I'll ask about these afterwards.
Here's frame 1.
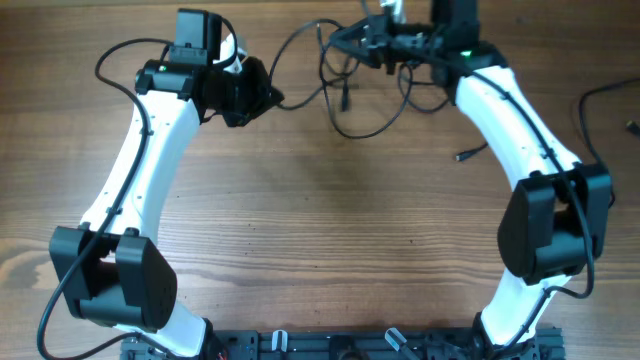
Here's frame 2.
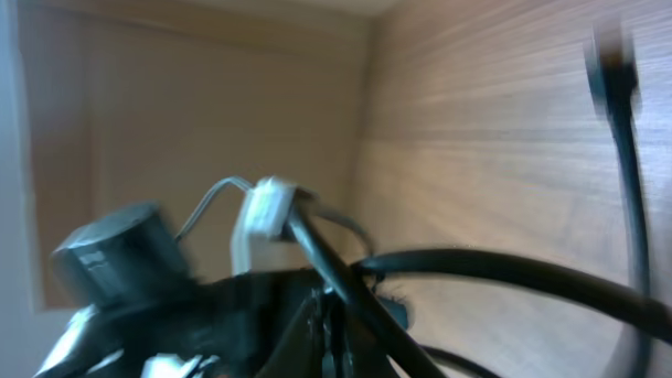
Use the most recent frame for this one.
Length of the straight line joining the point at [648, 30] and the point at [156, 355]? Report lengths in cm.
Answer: 43.3 centimeters
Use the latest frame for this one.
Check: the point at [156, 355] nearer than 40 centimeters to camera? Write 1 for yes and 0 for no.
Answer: 1
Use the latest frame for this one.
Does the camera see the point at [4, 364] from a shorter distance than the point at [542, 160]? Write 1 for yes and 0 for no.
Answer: 0
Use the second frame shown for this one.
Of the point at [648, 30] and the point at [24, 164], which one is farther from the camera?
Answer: The point at [24, 164]
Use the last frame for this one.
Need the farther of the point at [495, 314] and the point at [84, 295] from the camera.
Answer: The point at [495, 314]
